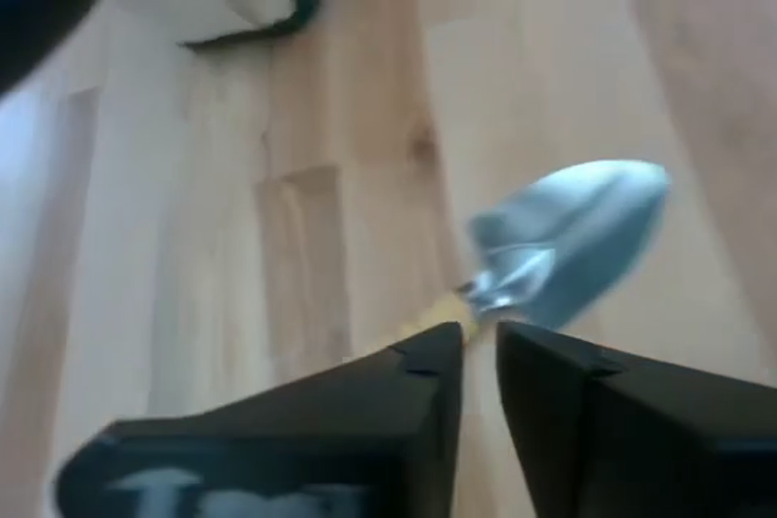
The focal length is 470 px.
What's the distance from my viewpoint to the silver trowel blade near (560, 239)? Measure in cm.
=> about 16.4 centimeters
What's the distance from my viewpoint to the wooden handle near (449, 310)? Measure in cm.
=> about 16.6 centimeters
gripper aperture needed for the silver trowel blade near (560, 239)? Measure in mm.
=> about 47 millimeters
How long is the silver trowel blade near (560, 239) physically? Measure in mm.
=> about 79 millimeters
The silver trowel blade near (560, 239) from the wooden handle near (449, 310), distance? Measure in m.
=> about 0.046 meters
